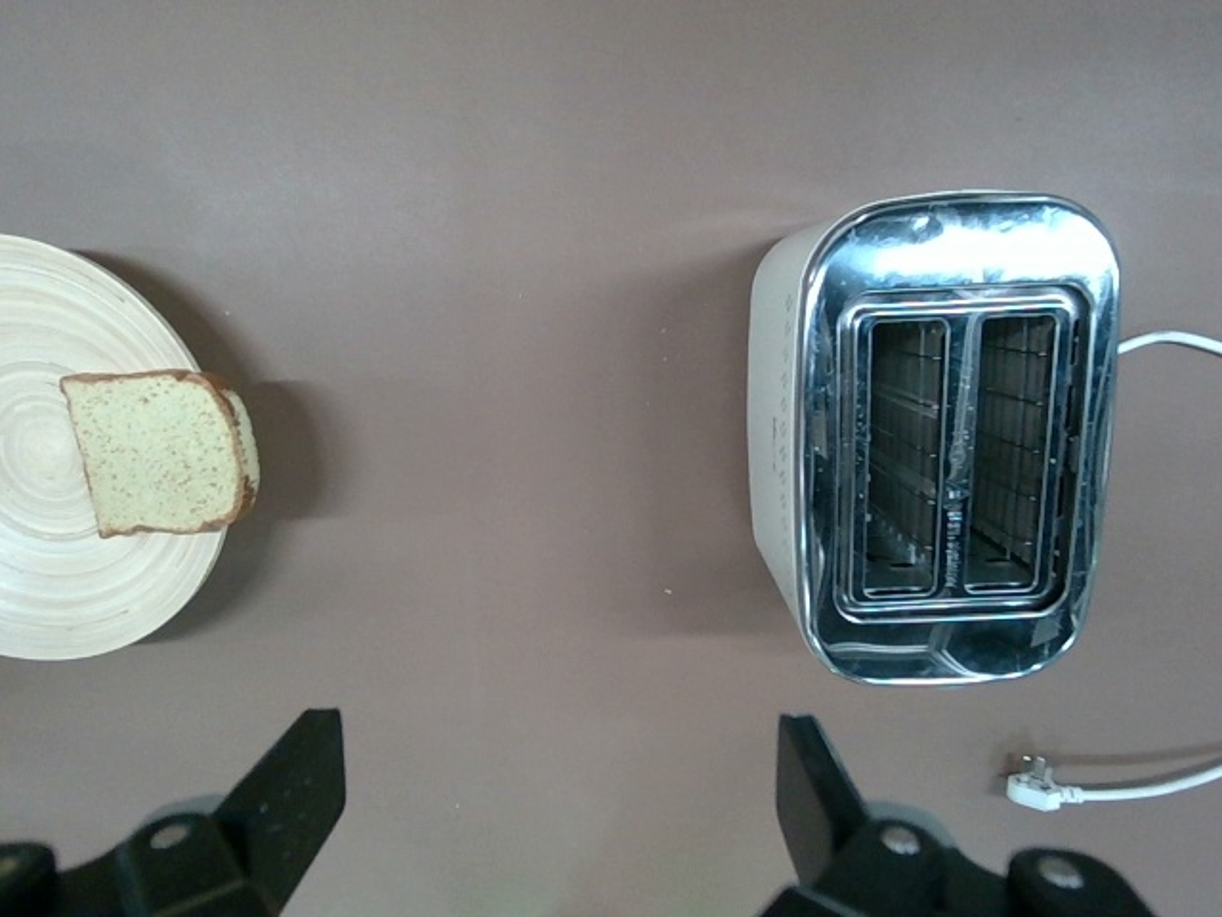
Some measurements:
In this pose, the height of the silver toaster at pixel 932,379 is 18.4cm.
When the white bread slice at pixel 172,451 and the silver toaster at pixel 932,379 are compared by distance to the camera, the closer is the silver toaster.
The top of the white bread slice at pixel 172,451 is 5.1cm above the table.
